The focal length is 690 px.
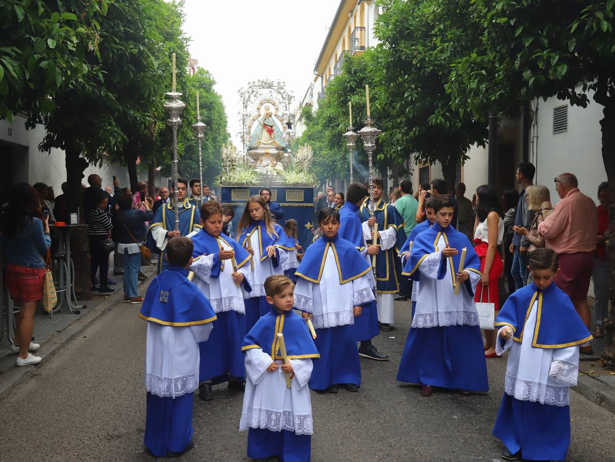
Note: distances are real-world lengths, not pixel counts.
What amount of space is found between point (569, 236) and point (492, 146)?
4223 mm

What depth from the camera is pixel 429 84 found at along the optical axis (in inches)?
546

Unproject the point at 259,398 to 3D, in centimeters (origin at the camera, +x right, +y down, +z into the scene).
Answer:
(-30, 104, 429)

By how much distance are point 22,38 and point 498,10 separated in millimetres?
4325

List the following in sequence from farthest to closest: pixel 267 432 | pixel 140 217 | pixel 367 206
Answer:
pixel 140 217 > pixel 367 206 > pixel 267 432

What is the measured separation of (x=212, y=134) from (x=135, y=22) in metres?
29.4

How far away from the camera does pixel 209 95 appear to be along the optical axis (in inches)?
1516

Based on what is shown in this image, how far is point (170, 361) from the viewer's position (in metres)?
4.57

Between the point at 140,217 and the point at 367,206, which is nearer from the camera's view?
the point at 367,206

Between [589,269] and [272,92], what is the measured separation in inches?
932

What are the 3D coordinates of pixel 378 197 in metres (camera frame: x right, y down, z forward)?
(1.02, -0.48, 9.87)

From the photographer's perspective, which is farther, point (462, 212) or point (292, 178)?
point (292, 178)

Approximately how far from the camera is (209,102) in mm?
37221

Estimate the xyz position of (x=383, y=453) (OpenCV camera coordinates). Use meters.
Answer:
(0.51, 1.50, 4.66)

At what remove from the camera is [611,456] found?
461 cm

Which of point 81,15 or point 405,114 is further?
point 405,114

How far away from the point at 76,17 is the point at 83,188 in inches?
372

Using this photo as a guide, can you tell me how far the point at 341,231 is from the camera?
25.9 ft

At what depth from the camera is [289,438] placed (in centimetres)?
433

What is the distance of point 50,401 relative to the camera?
608 cm

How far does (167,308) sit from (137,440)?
1.09 m

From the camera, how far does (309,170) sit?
24.5 m

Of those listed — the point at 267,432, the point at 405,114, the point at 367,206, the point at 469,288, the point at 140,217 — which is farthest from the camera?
the point at 405,114
